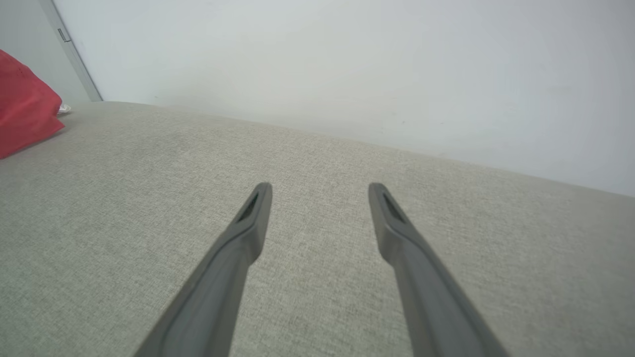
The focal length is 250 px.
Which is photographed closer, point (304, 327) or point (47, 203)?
point (304, 327)

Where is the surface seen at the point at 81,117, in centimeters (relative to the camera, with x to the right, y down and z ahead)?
(-42.3, -10.4, 41.8)

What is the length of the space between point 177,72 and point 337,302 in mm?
687

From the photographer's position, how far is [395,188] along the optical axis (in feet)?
0.819

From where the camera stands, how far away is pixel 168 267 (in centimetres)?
17.6

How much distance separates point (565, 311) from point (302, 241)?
0.188 m

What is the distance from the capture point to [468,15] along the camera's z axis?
0.355m

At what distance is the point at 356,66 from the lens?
454 millimetres

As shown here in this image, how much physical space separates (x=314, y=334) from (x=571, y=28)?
50.6 centimetres

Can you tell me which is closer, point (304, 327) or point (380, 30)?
point (304, 327)

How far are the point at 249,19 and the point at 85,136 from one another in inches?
13.88

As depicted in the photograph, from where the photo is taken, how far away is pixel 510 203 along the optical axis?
23.9 cm

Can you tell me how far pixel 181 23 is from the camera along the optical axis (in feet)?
1.753

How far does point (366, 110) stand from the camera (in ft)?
1.628

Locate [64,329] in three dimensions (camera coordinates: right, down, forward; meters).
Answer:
(-0.158, 0.098, 0.140)

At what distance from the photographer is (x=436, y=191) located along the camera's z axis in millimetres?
250

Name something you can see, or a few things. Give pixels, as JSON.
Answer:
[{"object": "garment", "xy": [25, 114]}]

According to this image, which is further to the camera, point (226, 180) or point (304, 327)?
point (226, 180)
